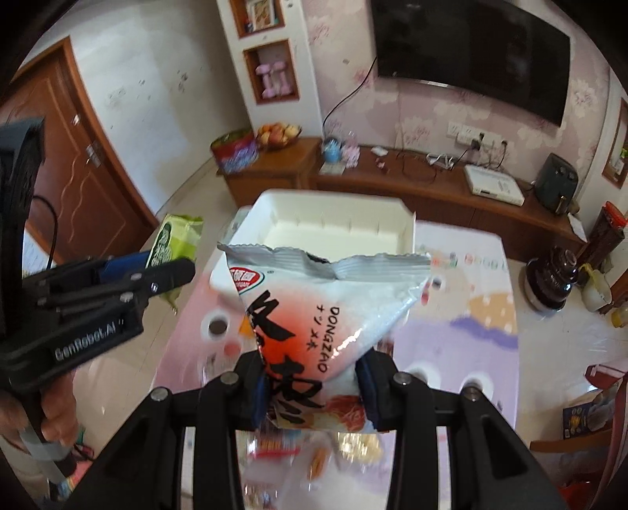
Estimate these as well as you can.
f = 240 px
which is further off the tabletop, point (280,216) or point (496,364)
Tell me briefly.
Point (280,216) is higher.
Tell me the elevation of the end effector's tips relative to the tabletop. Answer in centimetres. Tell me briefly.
I'd estimate 24.2 centimetres.
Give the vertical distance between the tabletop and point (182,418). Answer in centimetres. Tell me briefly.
It's 29.6 centimetres up.
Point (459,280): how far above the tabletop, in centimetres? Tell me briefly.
Its height is 0.0 centimetres.
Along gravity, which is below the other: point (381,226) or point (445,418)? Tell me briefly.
It's point (381,226).
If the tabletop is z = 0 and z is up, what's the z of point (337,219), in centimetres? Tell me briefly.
It's 2.8 centimetres up.
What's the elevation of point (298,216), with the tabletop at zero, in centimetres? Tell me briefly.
It's 2.6 centimetres up.
